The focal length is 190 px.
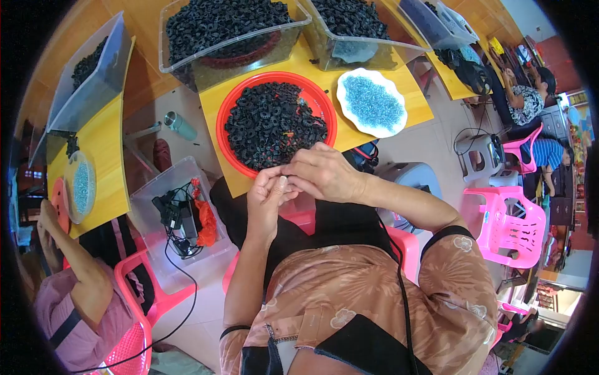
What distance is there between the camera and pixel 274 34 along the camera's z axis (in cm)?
27.8

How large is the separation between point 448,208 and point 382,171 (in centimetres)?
66.9

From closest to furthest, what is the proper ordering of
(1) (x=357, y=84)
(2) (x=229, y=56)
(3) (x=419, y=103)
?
(2) (x=229, y=56) < (1) (x=357, y=84) < (3) (x=419, y=103)

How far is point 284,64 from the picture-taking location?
419 mm

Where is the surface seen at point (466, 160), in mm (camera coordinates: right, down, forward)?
(1187, -220, 1033)

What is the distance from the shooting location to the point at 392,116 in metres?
0.403

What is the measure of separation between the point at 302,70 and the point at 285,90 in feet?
0.316

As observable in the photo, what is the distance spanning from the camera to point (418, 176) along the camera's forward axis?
69.1 centimetres

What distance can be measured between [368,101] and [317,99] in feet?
0.395

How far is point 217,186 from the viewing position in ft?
1.518

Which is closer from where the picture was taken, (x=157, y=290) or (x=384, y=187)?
(x=384, y=187)

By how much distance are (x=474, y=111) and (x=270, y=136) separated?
6.066 ft

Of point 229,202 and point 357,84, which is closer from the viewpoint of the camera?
point 357,84

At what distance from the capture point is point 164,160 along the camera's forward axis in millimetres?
765

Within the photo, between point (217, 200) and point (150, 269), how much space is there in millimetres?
427

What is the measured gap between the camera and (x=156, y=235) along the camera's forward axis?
523 mm

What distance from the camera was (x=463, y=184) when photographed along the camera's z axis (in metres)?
1.152

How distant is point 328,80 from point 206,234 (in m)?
0.582

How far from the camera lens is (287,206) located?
859mm

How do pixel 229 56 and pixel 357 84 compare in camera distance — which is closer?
pixel 229 56

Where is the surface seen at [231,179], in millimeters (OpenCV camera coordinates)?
(-147, -23, 370)

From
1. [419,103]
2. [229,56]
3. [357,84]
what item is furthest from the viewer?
[419,103]

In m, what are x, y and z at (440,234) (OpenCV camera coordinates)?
(0.235, 0.076, 0.269)
